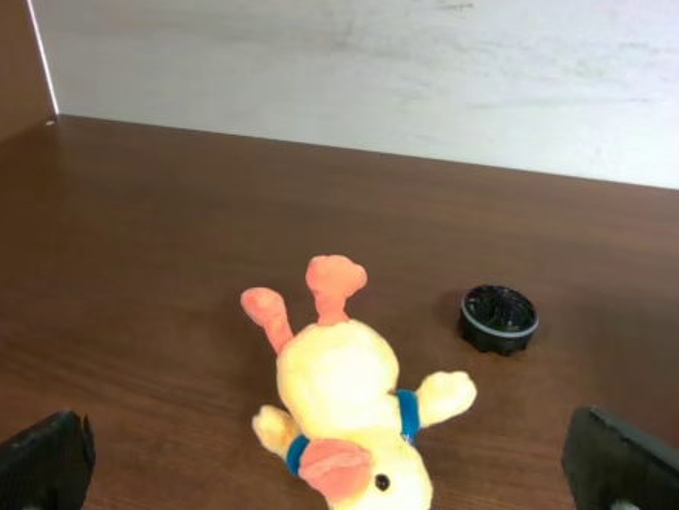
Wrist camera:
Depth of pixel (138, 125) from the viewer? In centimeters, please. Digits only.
67.0
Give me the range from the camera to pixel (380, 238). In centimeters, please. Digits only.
46.3
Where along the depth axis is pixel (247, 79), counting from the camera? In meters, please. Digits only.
0.617
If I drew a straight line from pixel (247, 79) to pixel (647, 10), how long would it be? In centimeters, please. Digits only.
43.5
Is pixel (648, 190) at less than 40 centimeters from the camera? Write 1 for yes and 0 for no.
0
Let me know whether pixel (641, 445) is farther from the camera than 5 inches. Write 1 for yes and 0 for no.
0
